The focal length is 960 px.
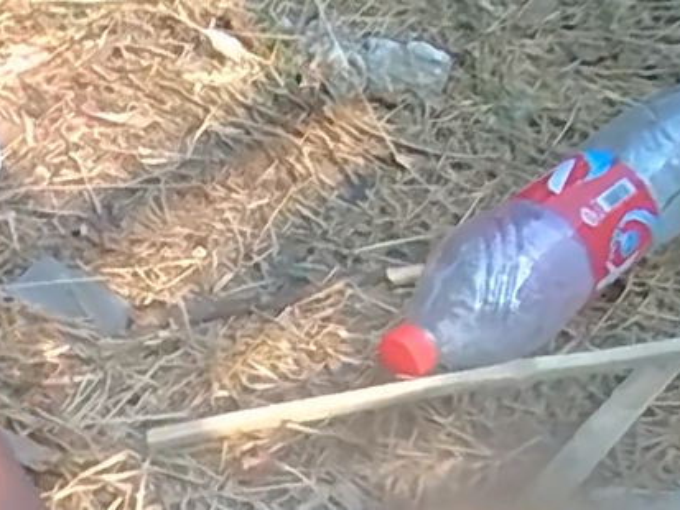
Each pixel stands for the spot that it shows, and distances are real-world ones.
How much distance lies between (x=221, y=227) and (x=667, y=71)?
45.0 cm

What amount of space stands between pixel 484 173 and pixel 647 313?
183mm

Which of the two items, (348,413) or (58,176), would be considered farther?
(58,176)

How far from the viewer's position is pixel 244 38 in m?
0.835

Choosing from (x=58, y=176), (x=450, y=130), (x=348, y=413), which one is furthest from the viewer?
(x=450, y=130)

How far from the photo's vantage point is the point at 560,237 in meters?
0.556

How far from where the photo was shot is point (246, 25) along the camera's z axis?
85.3cm

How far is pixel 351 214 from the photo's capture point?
695mm

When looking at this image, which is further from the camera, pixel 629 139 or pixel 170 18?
pixel 170 18

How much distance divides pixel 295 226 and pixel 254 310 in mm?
107

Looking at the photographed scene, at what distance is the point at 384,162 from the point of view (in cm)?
73.9

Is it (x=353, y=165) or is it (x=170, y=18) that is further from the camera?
(x=170, y=18)

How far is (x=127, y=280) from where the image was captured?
0.595 meters

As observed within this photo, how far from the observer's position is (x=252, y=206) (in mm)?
690

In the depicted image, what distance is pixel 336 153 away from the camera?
0.744 m

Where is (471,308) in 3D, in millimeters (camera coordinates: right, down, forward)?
(74, 30, 539)

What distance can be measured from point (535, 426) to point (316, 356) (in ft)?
0.435

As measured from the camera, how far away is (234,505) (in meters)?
0.485

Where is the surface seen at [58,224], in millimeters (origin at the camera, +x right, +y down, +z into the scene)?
(-188, -20, 640)

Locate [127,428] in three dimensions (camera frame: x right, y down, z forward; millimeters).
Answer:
(-112, 92, 508)

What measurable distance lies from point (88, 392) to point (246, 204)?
206 mm

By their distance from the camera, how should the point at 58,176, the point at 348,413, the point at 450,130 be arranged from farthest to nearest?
the point at 450,130 > the point at 58,176 > the point at 348,413

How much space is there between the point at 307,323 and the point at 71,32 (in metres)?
0.388
